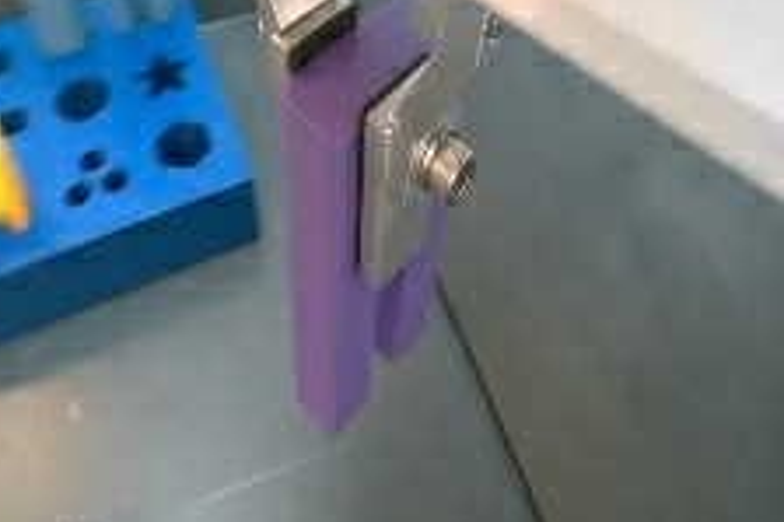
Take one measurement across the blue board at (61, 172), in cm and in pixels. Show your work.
Physical span ≈ 23.1 cm
Edge pixels: (7, 24), (108, 297)
Span in pixels = √((108 - 7)² + (297 - 24)²) = 291 px
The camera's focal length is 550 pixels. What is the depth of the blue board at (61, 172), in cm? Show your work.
Distance = focal length × physical span / span in pixels = 550 × 23.1 / 291 = 43.7 cm
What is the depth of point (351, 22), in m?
0.14
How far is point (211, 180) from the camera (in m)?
0.40
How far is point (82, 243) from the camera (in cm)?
37.3
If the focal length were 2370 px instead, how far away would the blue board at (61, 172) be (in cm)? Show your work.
Distance = focal length × physical span / span in pixels = 2370 × 23.1 / 291 = 188.1 cm
